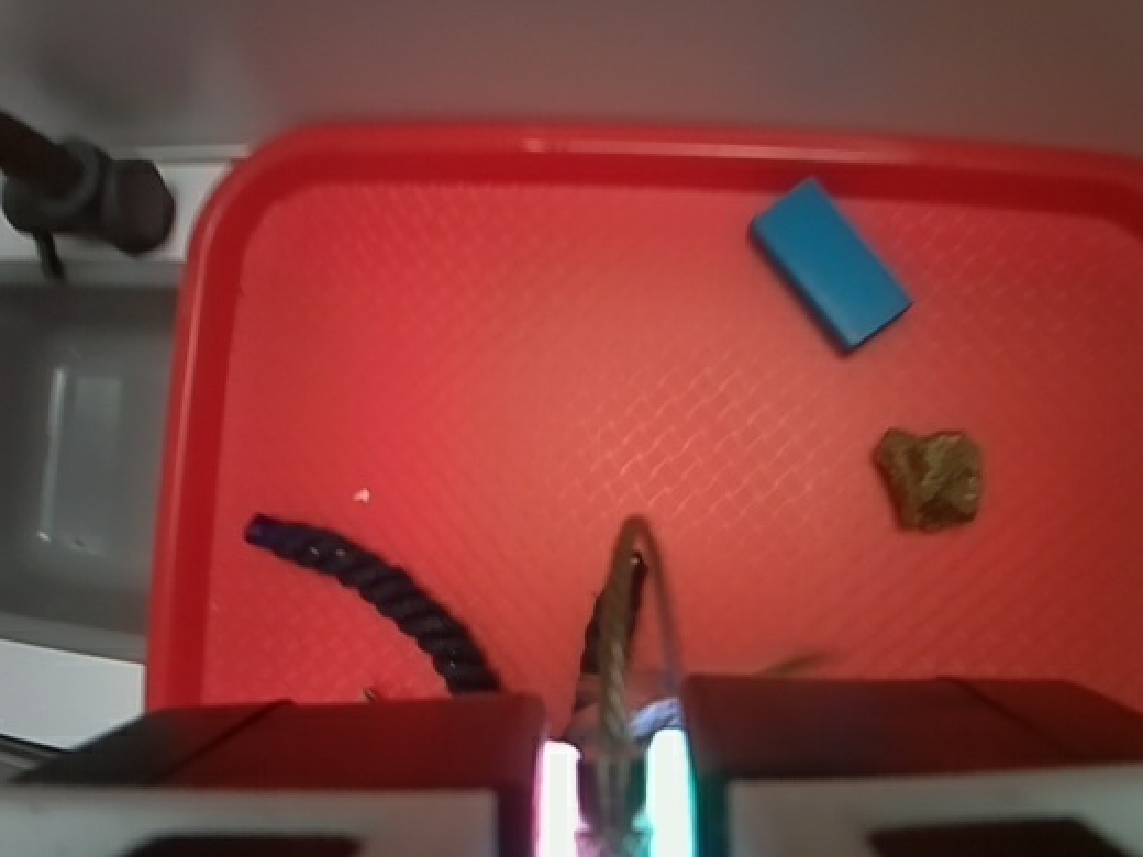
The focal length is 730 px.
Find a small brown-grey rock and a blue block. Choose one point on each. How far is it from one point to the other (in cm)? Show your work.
Small brown-grey rock: pixel (930, 471), depth ≈ 24.8 cm
Blue block: pixel (803, 231), depth ≈ 26.6 cm
Gap across the image ≈ 9.7 cm
Depth gap = 26.6 − 24.8 = 1.8 cm
Distance = √(gap across the image² + depth gap²) = √(9.7² + 1.8²) = 9.9 cm
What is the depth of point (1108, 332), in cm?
26.4
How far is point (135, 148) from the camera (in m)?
0.33
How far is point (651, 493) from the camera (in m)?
0.28
